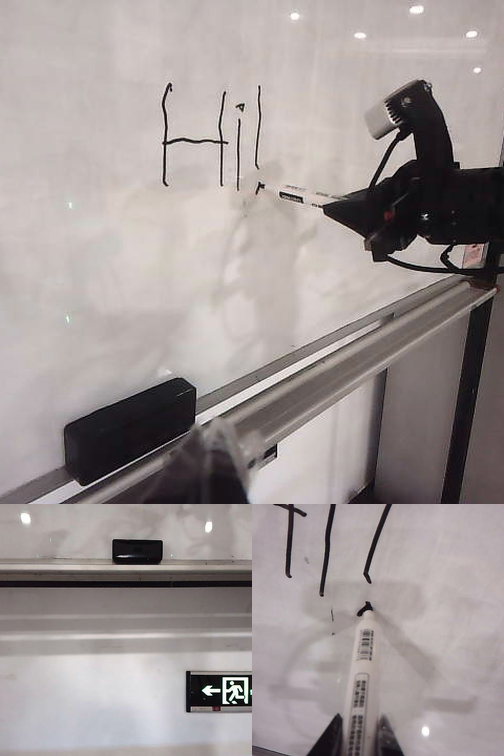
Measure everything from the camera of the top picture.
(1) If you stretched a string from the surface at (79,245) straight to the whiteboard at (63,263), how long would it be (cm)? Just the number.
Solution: 1.9
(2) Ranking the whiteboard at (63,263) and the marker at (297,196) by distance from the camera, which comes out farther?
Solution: marker
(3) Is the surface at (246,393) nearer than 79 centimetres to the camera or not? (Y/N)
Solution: Y.
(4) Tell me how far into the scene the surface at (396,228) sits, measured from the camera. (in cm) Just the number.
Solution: 37.0
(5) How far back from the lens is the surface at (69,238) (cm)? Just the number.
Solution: 36.6
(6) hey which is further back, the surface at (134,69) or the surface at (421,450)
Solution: surface at (421,450)
